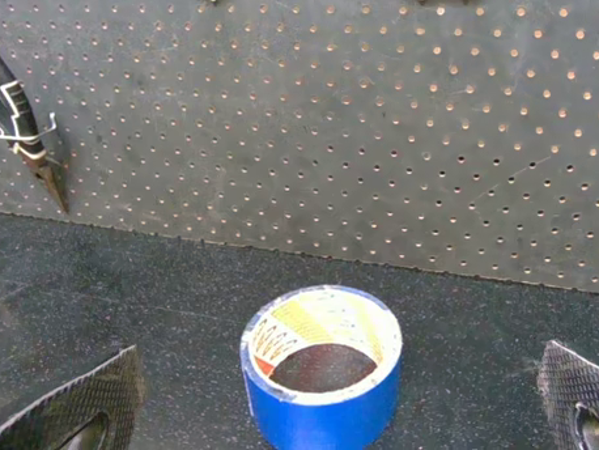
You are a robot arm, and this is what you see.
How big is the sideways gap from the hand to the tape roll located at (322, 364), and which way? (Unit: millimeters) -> Left: 16 millimeters.
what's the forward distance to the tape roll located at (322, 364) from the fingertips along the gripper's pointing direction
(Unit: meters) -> ~0.135 meters.
